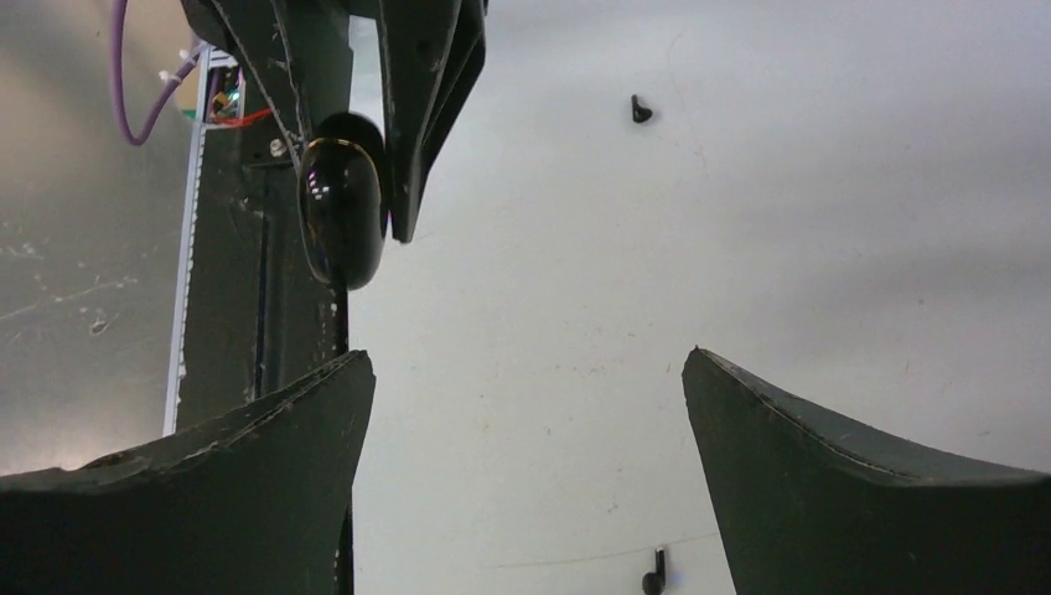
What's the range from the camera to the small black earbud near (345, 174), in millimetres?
151 mm
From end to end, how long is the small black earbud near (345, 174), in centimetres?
5.4 cm
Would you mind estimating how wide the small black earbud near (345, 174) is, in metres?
0.025 m
